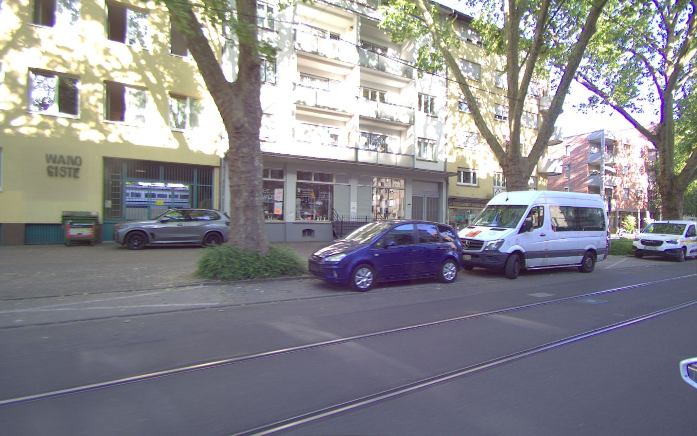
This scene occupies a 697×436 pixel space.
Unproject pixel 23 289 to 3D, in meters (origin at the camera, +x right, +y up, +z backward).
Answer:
(-6.56, -1.33, -7.16)

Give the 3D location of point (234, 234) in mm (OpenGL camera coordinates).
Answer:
(-2988, -344, -9164)

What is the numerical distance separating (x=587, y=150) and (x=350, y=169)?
4304 cm

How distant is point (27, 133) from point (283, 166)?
1139cm

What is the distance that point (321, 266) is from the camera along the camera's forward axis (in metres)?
8.05

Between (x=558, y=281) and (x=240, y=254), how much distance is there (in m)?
8.22

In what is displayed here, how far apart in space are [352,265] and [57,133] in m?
15.9

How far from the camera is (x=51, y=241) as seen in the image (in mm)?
15855

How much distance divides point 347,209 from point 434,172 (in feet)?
22.8

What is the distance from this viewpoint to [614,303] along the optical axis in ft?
22.0

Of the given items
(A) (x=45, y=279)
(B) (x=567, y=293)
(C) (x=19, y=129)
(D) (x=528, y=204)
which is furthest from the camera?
(C) (x=19, y=129)

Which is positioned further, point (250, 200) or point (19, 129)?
point (19, 129)

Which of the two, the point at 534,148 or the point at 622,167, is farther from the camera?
the point at 622,167

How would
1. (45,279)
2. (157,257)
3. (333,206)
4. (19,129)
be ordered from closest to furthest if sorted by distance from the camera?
(45,279)
(157,257)
(19,129)
(333,206)

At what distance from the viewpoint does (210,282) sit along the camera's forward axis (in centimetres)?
832

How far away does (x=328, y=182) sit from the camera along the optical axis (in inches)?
897

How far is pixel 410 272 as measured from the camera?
8783 millimetres

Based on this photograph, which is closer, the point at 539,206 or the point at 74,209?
the point at 539,206

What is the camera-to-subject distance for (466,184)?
28.1 metres

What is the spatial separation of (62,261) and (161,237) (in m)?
4.51

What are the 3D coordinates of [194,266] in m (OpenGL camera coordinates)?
(-4.38, -1.24, -10.02)

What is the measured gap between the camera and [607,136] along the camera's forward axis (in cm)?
4945

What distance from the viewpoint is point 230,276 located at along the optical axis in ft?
28.4
